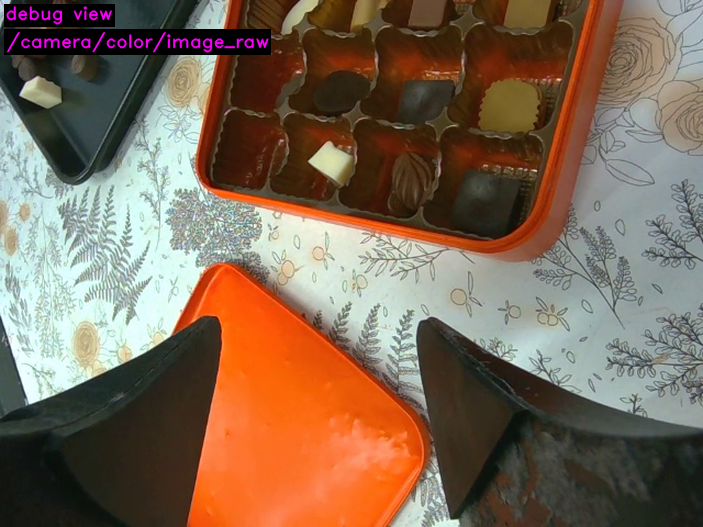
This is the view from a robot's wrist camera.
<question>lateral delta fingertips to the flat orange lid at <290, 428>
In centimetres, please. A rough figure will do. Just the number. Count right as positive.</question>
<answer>-2</answer>
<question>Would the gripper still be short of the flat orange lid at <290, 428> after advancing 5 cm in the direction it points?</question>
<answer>no</answer>
